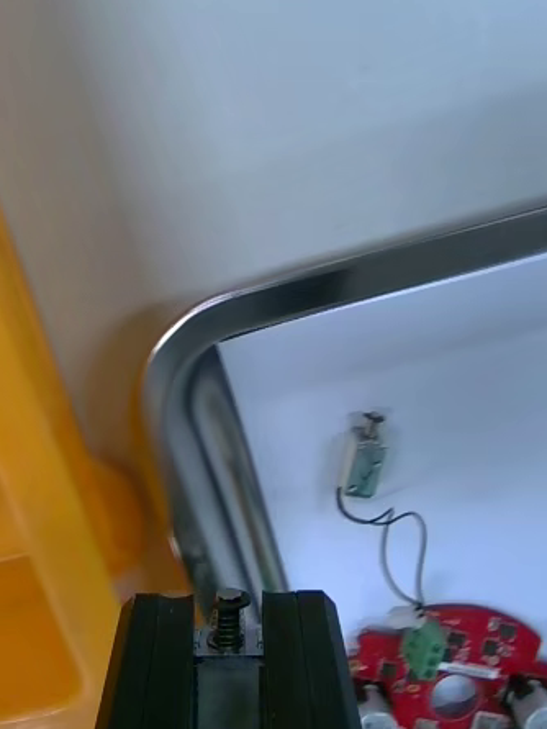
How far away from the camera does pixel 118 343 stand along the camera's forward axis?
0.683 feet

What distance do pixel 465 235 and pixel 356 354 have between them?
5.5 centimetres

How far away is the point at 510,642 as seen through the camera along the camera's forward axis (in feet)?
0.84

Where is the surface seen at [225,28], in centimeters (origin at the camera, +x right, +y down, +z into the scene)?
(-1.4, -9.6, 17.6)

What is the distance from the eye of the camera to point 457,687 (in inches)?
10.23

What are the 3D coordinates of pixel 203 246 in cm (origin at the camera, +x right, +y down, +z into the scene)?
(-2.2, -3.7, 19.9)

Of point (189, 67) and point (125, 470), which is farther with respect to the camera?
point (125, 470)

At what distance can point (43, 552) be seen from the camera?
0.15 m

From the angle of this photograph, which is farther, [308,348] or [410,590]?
[410,590]

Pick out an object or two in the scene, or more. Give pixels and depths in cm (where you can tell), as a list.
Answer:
- board (459,697): 26.1 cm
- black cable (385,518)

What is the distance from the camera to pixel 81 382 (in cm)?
21.2

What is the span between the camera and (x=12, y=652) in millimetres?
194

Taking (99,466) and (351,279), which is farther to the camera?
(99,466)

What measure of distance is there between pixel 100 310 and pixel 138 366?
2.2cm

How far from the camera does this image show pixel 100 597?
0.16m

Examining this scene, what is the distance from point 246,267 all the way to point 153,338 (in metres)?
0.04

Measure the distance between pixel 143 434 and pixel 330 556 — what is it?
0.296 feet

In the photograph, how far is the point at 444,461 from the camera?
0.23 metres
